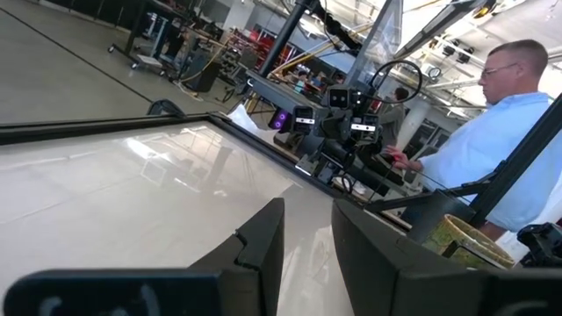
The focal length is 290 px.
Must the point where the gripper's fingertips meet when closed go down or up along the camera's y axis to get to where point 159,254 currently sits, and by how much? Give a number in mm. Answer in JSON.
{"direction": "down", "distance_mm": 82}

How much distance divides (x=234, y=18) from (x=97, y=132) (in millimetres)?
4136

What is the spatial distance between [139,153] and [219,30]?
3943 millimetres

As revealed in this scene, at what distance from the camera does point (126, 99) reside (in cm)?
243.2

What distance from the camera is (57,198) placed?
30.3cm

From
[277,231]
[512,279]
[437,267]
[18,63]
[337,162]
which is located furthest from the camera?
[18,63]

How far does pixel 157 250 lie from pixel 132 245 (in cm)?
2.6

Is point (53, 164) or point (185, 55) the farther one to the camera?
point (185, 55)

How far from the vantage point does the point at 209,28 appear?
3898mm

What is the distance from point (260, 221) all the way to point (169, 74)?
3878 mm

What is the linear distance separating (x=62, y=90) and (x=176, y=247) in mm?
2380

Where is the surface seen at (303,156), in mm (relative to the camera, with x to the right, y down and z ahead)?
(55, -12, 783)

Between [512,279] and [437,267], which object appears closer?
[512,279]

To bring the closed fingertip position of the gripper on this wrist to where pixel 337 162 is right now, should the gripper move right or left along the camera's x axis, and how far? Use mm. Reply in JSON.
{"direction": "right", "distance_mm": 132}

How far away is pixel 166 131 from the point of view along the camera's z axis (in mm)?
550

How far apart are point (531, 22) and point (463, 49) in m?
0.883

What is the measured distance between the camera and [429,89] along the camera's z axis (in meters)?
4.315

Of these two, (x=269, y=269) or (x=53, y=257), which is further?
(x=53, y=257)

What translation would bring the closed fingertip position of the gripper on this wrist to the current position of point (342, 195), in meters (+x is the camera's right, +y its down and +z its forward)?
(0.134, 0.065, 0.590)

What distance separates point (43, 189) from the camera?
30.6 cm

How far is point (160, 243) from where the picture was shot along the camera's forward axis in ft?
1.041

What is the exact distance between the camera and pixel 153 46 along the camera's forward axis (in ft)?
11.933

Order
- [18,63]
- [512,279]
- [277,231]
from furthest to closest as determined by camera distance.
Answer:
[18,63] → [277,231] → [512,279]

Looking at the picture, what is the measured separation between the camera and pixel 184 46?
363.4cm

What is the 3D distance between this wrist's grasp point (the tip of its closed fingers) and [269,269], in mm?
44

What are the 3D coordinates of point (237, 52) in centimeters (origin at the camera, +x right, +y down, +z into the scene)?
(-61.4, -145.9, 380.1)

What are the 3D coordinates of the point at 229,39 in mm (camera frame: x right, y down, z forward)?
(-737, -1673, 3882)
